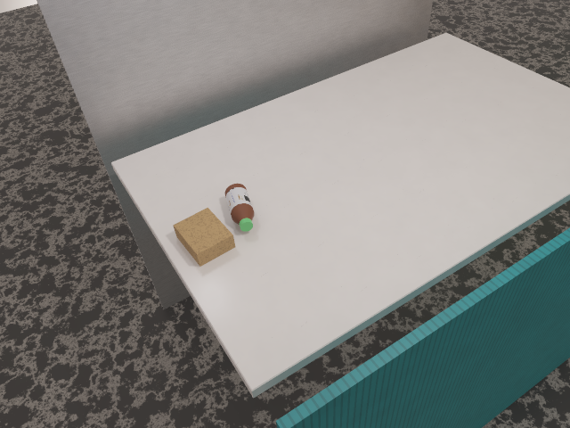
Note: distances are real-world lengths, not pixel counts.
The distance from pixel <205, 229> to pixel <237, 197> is 113 millimetres.
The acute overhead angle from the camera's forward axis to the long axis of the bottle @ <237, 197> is 12 deg.
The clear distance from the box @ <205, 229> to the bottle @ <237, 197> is 29 millimetres.
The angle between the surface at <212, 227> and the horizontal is 0 deg.
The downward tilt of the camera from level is 44 deg.
